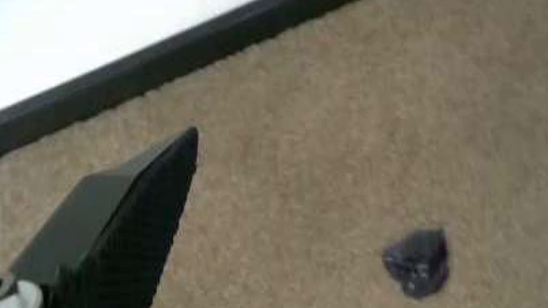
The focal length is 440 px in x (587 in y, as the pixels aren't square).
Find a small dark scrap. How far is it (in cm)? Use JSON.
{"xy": [415, 262], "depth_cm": 42.3}
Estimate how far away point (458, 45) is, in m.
0.481
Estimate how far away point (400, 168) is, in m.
0.449
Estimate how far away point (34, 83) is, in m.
0.427
